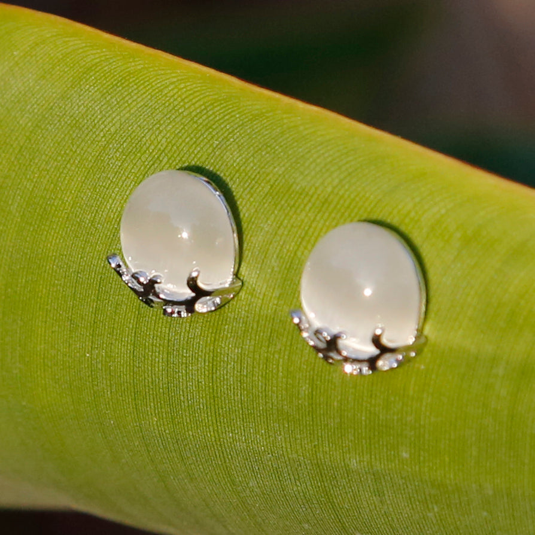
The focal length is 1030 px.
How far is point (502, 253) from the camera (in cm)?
8.0
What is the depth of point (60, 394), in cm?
10.2
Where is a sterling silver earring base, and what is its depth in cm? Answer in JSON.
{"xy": [342, 355], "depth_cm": 8.2}
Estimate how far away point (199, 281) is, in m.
0.088
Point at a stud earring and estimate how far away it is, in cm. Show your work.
Pixel: (362, 299)
Edge pixels: (355, 222), (368, 373)
Size in the image = sqrt((368 - 355)^2 + (373 - 222)^2) = 152 px
Actual size ≈ 1.2 cm
Distance from the camera = focal length * actual size / size in the image = 1030 * 1.2 / 152 = 8.1 cm
